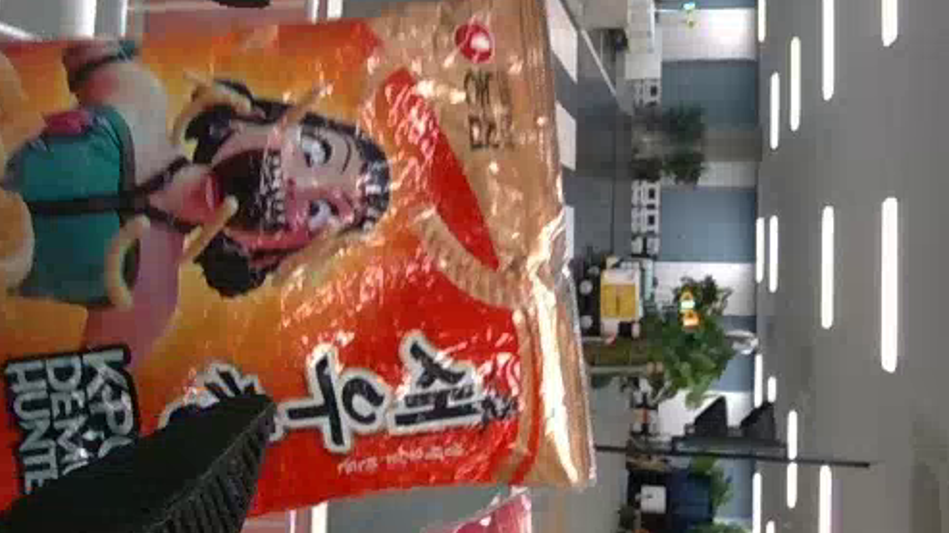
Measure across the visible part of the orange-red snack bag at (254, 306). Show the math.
Physical span: about 13.9 cm
Edge pixels: (230, 36), (273, 509)
Apparent span = sqrt((273 - 230)^2 + (509 - 36)^2) = 475 px
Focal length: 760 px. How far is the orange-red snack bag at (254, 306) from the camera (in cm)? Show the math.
Depth = focal length * physical span / apparent span = 760 * 13.9 / 475 = 22.2 cm
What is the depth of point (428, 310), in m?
0.22
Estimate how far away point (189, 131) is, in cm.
21.4
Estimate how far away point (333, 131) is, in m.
0.22
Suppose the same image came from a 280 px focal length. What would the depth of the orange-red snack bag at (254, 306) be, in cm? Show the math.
Depth = focal length * physical span / apparent span = 280 * 13.9 / 475 = 8.2 cm
